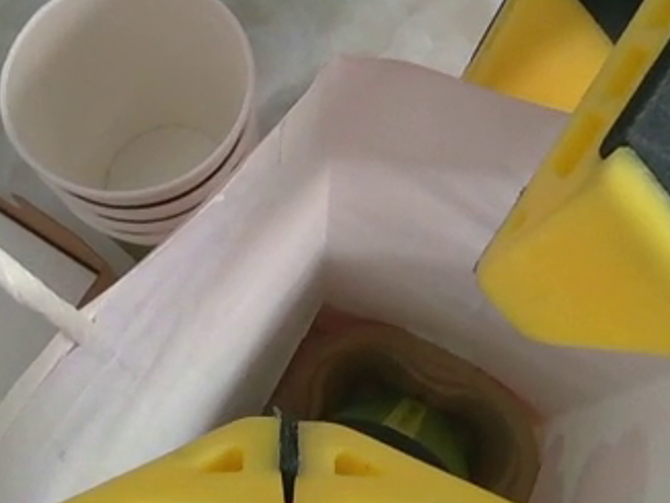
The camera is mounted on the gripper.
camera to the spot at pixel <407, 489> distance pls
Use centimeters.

7.8 cm.

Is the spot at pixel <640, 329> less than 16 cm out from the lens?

Yes.

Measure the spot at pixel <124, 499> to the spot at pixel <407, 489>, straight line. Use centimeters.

2.6 cm.

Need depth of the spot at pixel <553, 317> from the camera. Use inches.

4.9 in.

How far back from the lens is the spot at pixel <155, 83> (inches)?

13.4 in.

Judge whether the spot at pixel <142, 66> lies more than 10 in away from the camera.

Yes.

